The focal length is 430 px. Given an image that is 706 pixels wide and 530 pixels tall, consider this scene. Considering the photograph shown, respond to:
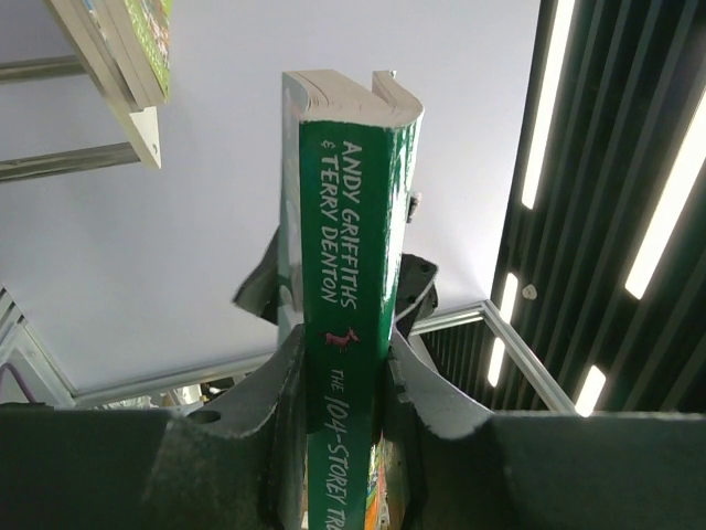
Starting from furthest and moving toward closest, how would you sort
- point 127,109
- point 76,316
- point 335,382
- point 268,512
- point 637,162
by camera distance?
point 637,162, point 76,316, point 127,109, point 335,382, point 268,512

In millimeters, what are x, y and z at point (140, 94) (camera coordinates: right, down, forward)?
(-193, -158, 384)

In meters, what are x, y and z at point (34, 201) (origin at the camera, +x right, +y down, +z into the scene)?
(-0.490, -0.103, 0.651)

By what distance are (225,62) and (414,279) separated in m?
0.462

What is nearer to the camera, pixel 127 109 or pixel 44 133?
pixel 127 109

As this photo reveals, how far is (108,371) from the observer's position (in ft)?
2.862

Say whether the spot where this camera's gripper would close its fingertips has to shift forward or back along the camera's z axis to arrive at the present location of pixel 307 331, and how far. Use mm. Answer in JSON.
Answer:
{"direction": "back", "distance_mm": 40}

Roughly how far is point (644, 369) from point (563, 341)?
652 mm

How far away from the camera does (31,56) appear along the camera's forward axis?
54.8 centimetres

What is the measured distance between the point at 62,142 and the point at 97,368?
0.466 meters

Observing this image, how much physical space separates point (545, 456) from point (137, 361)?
3.203 ft

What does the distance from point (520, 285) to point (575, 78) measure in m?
1.413

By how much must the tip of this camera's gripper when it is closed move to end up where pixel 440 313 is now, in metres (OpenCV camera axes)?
(0.203, 0.084, 0.860)

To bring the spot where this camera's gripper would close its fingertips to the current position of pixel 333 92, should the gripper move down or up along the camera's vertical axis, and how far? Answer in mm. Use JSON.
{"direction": "up", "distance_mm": 63}

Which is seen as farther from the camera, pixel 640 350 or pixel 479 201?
pixel 640 350

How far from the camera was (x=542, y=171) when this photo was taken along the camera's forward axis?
2589mm

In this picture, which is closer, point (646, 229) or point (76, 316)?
point (76, 316)

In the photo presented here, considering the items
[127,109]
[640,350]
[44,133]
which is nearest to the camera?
[127,109]

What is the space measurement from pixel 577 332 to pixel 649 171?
103.6 centimetres

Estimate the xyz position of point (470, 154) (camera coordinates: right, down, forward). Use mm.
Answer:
(211, -210, 783)

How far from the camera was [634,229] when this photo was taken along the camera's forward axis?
2.076 meters

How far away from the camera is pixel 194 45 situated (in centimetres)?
58.6

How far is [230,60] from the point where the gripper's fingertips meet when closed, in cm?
58.3

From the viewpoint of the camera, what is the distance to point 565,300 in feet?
8.586

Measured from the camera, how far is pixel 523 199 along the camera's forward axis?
112.56 inches

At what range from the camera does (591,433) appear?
33 mm

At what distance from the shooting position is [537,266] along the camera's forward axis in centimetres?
283.7
